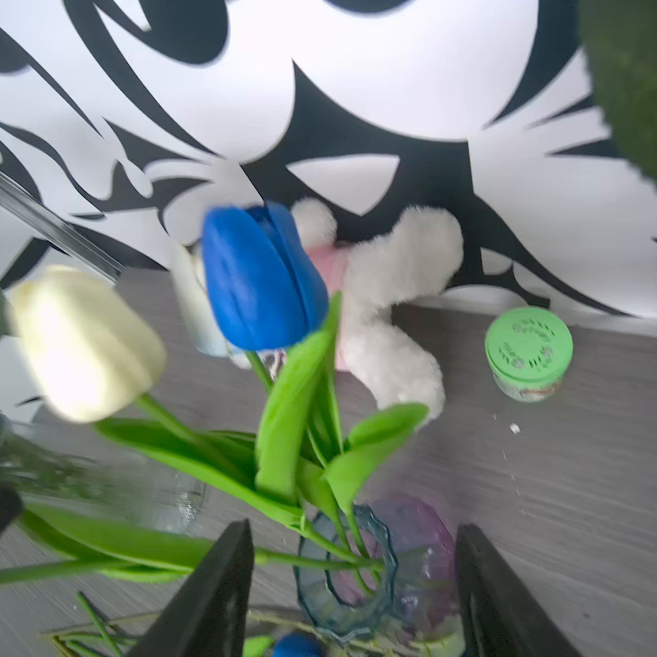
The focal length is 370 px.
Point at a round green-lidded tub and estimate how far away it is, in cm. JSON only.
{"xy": [528, 336], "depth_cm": 31.5}
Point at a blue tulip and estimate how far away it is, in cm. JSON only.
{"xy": [265, 286], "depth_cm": 9.8}
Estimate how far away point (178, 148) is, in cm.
39.3
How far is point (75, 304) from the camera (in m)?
0.101
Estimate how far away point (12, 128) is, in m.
0.451
